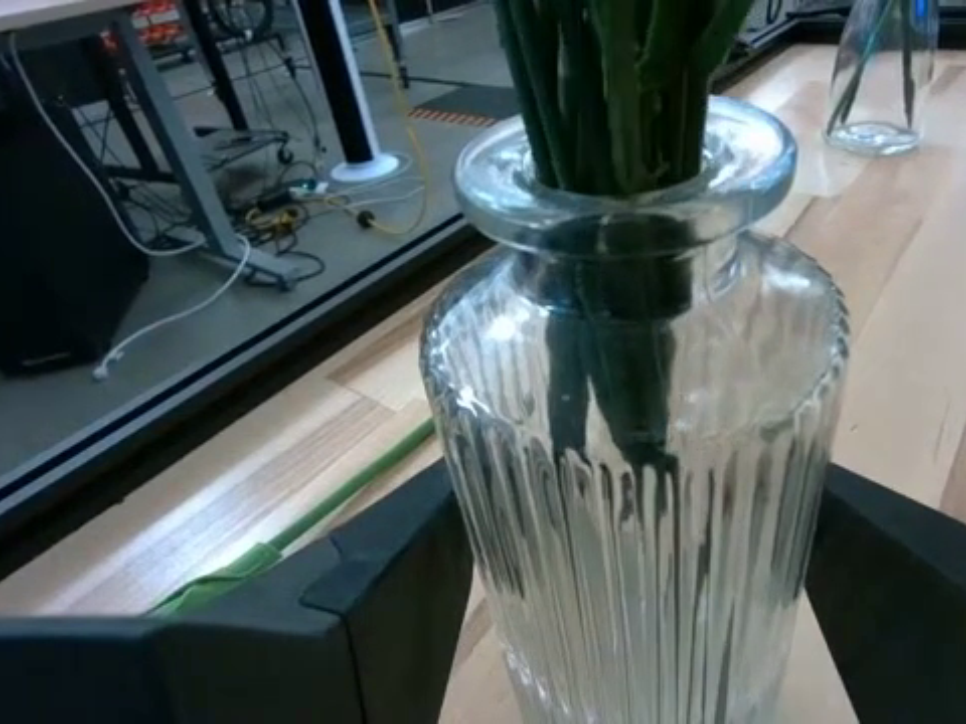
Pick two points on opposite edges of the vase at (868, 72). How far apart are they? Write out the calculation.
Actual size ≈ 5.6 cm
Endpoints: (833, 67), (929, 82)
Size in pixels = √((929 − 833)² + (82 − 67)²) = 97 px
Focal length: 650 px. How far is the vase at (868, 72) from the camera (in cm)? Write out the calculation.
Distance = focal length × actual size / size in pixels = 650 × 5.6 / 97 = 37.5 cm
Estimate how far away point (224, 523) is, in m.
0.207
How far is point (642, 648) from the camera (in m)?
0.075
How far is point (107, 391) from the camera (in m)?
1.726
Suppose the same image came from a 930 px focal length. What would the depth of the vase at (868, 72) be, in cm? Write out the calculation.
Distance = focal length × actual size / size in pixels = 930 × 5.6 / 97 = 53.7 cm
